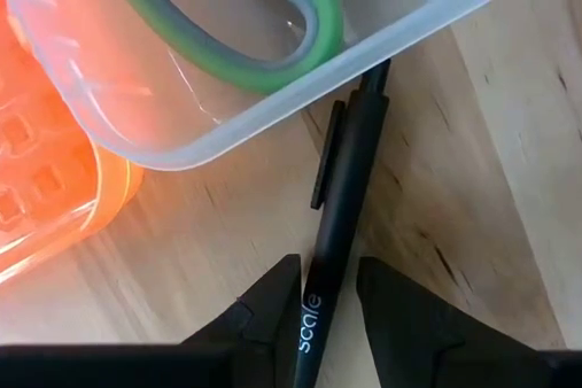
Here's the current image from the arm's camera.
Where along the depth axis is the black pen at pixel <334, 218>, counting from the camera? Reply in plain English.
Somewhere near 96 mm.
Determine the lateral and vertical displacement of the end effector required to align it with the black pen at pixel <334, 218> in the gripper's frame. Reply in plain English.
Slide 2 mm left and 20 mm up.
